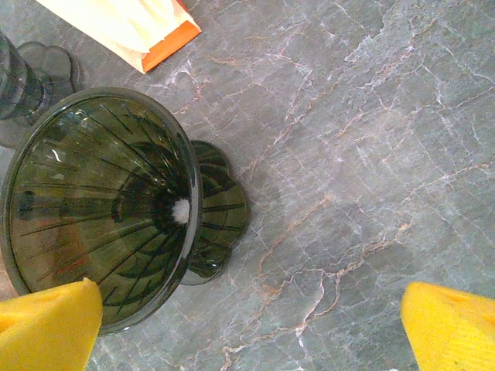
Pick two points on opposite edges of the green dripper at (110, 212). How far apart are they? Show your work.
Real span ≈ 12.5 cm
Endpoints: (18, 152), (212, 279)
Span in the image = sqrt((212 - 18)^2 + (279 - 152)^2) = 232 px
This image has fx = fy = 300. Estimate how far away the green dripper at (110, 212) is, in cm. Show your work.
Depth = focal length * real span / span in the image = 300 * 12.5 / 232 = 16.2 cm
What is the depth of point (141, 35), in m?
0.201
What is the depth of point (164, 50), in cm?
21.9
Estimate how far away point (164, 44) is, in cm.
21.7
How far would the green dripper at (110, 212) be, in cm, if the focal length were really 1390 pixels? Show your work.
Depth = focal length * real span / span in the image = 1390 * 12.5 / 232 = 74.9 cm
